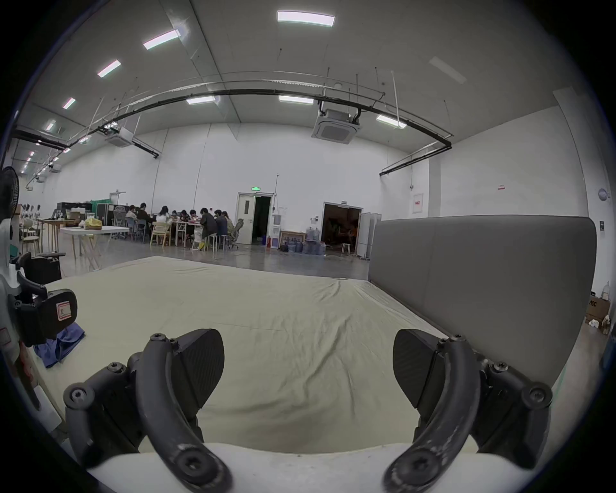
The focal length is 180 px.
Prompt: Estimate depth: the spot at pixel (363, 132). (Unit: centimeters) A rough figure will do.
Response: 653

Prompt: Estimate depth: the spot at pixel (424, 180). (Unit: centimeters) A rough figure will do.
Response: 666

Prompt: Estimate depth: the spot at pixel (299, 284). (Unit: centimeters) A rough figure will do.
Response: 121

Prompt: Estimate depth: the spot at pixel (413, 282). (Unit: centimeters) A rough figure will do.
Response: 87

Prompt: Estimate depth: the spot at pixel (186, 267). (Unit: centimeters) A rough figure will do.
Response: 117

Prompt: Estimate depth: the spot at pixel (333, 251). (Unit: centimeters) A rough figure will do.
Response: 799

